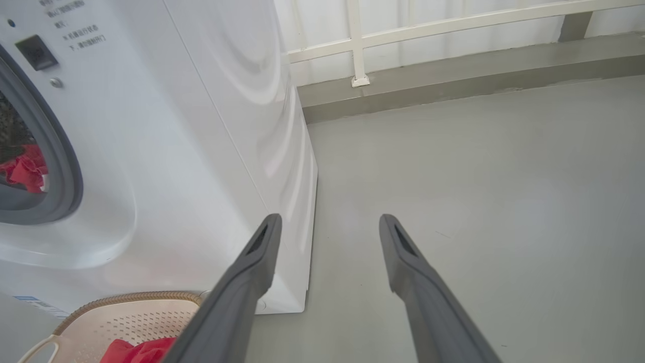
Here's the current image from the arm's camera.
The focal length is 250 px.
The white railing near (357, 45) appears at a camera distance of 914 mm.
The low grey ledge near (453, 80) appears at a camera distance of 865 mm.
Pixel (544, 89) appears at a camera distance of 807 mm.
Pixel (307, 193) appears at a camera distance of 565 mm.
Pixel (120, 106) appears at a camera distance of 184 mm.
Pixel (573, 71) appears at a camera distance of 807 mm.
